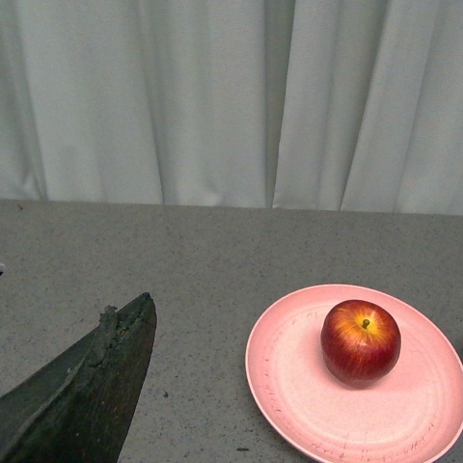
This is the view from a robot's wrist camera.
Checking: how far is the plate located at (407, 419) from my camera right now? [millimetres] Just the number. 367
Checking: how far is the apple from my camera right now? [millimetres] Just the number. 363
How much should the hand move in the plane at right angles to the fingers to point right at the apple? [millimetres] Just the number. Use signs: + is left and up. (-69, -193)
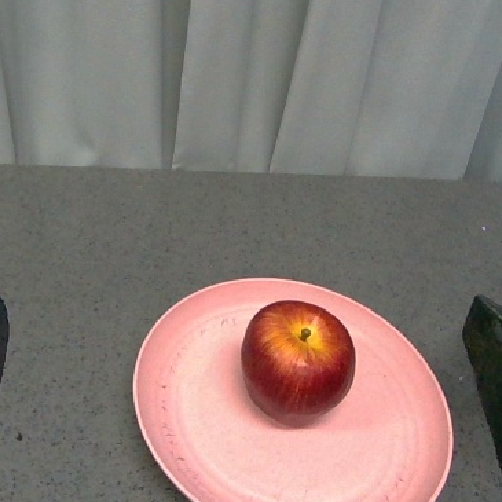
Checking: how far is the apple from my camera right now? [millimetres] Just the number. 362
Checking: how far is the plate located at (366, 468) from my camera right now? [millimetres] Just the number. 369
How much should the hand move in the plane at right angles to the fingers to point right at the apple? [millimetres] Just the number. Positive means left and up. (-68, -194)
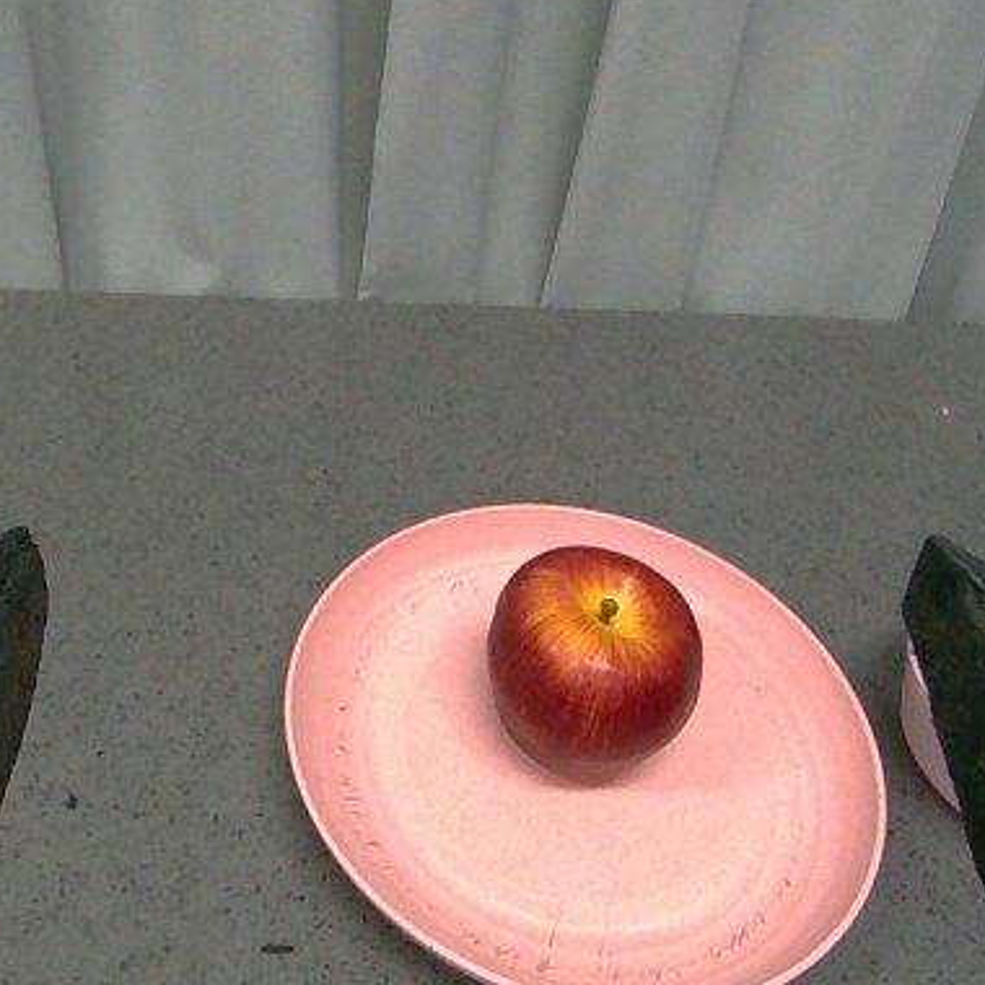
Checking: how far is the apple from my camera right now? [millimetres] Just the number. 363
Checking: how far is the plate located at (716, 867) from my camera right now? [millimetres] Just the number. 368
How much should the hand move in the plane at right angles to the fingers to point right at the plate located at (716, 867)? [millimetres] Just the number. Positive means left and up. (-114, -268)
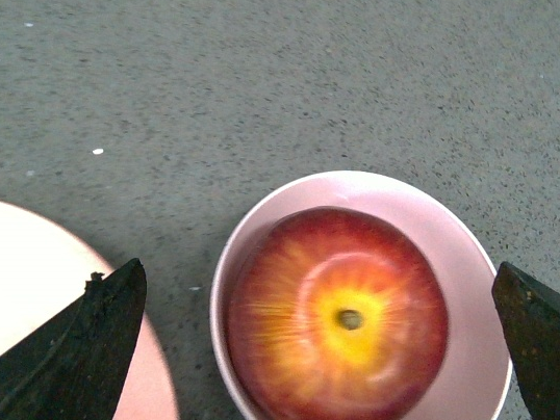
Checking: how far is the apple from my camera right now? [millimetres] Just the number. 126
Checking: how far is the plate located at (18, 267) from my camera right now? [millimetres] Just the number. 169
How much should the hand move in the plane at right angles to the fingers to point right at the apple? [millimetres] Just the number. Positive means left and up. (-8, -29)
